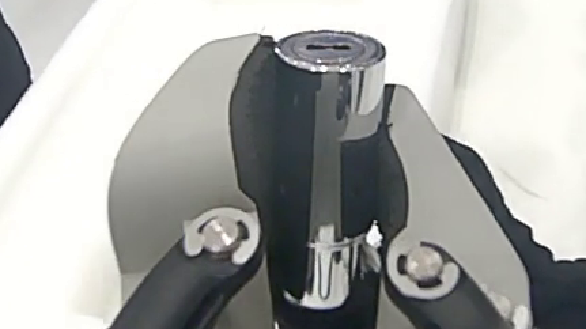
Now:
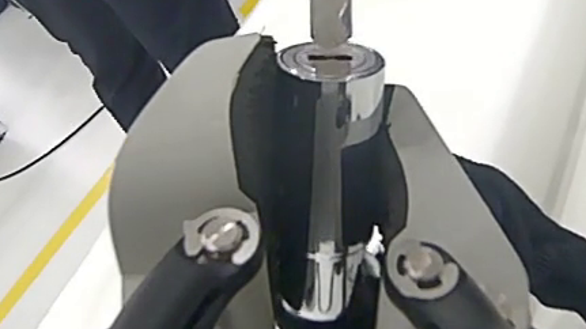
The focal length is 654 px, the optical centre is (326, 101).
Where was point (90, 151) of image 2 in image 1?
out of view
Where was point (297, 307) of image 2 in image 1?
moved
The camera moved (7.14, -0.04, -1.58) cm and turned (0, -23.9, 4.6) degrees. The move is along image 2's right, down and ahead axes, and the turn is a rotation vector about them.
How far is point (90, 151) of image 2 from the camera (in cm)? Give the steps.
In image 1: out of view, so can't triangulate
Estimated depth ≈ 217.0 cm
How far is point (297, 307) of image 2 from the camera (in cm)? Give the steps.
In image 1: it moved, so can't triangulate
Estimated depth ≈ 11.7 cm
